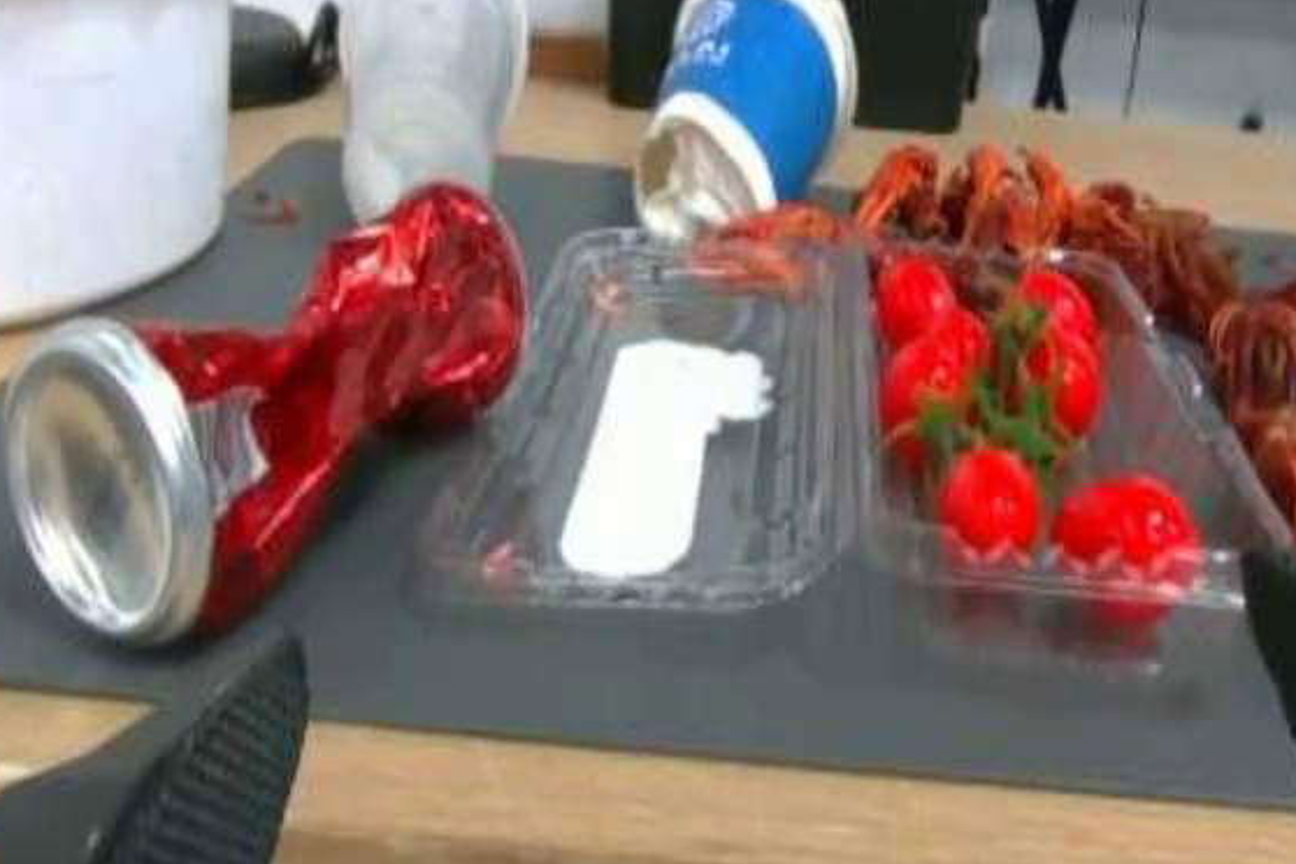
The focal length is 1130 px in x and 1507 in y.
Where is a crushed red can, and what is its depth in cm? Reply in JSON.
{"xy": [175, 454], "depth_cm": 23.6}
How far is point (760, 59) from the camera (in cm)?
48.5
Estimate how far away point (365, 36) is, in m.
0.476
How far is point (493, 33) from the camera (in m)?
0.498
